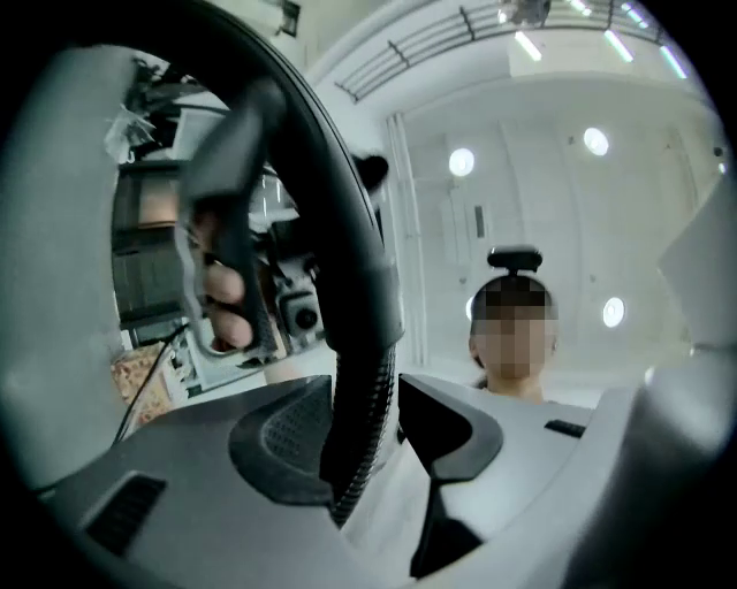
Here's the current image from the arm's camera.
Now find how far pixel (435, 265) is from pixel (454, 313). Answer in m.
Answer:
1.33 m.
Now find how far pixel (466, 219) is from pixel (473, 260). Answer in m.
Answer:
0.97 m.
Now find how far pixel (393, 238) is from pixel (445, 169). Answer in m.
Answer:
2.24 m.
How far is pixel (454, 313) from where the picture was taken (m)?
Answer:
4.17 m.
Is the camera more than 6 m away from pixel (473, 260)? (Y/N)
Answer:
N.
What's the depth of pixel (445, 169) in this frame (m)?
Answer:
3.56 m.
